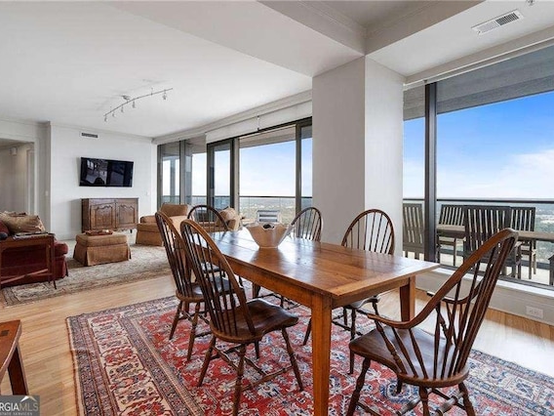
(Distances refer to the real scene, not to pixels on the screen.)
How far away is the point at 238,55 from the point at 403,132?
2151 millimetres

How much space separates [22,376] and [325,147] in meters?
3.14

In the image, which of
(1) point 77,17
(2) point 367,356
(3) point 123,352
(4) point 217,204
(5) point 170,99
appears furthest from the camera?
(4) point 217,204

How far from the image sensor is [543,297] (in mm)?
2536

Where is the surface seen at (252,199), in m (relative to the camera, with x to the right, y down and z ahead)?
(-0.54, -0.19, 6.80)

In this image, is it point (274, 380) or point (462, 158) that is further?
point (462, 158)

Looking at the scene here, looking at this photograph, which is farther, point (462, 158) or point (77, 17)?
point (462, 158)

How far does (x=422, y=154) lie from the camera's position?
3661 mm

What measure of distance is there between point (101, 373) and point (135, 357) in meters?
0.21

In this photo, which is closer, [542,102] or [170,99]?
[542,102]

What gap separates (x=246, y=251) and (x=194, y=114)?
16.3 feet

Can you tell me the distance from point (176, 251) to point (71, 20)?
2588mm

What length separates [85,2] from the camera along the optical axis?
2.63m

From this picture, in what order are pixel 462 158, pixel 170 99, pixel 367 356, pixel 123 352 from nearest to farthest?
1. pixel 367 356
2. pixel 123 352
3. pixel 462 158
4. pixel 170 99

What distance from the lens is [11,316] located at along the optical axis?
9.38 ft

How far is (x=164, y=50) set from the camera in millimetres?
3486

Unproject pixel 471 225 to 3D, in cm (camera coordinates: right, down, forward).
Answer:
(216, 19, 326)

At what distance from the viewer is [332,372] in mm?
1868

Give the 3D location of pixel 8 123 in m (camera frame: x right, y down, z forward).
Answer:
(-5.72, -1.80, 6.73)

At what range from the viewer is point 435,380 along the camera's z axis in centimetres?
112

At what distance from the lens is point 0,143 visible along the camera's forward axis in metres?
8.15

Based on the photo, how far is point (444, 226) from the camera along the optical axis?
353cm

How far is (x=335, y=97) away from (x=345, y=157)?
725 millimetres
